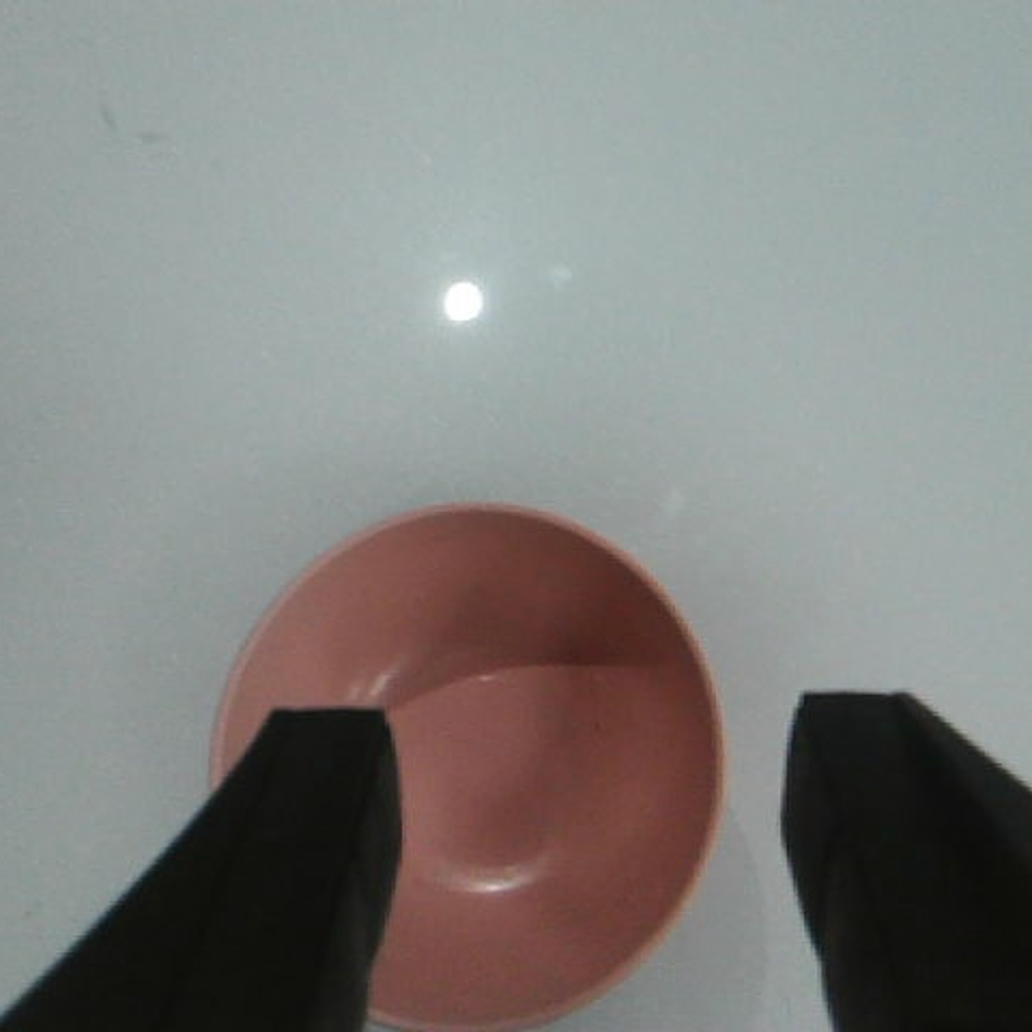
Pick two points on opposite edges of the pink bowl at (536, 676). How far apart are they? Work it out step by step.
True span ≈ 13.4 cm
Edge pixels: (344, 544), (628, 969)
Apparent span = √((628 − 344)² + (969 − 544)²) = 511 px
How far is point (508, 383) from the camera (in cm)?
37.2
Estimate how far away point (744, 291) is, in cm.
37.9
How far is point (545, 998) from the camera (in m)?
0.253
